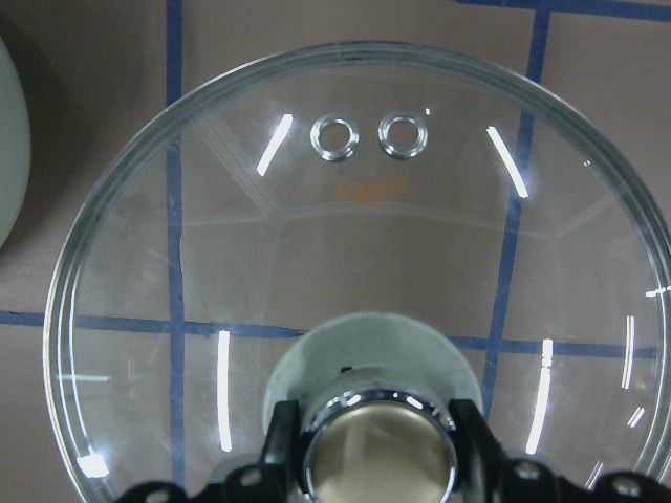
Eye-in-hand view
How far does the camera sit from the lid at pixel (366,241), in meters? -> 0.346 m.
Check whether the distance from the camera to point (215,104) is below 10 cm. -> No.
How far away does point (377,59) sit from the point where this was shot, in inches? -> Close to 7.4 in.
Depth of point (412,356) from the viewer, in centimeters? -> The depth is 15.6 cm.
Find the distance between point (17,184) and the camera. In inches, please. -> 11.9 in, roughly.
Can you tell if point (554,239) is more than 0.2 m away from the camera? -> Yes.
